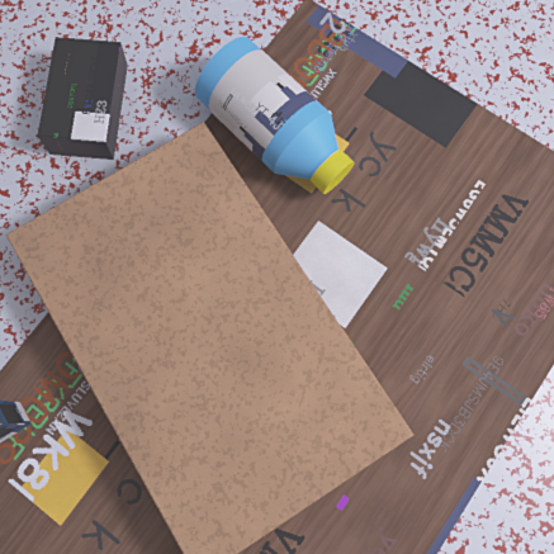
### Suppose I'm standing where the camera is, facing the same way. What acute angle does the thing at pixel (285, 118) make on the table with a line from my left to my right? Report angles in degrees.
About 46°.

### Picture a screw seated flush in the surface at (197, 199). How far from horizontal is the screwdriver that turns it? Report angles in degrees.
About 90°.

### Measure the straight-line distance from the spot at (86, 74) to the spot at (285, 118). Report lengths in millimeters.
About 151 millimetres.

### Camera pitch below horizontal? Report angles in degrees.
About 77°.

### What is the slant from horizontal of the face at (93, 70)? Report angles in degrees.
About 0°.

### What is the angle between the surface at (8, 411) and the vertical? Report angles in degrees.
About 0°.

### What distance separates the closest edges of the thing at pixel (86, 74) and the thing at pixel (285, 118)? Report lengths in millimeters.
About 58 millimetres.

